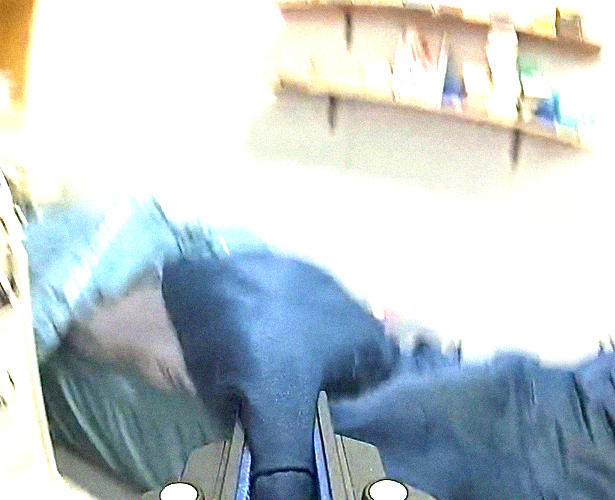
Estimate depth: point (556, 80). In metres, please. 1.43 meters.
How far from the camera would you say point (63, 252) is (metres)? 1.62 meters.
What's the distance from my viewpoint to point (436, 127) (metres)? 1.64 meters.
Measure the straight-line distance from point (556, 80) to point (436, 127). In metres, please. 0.50 meters.
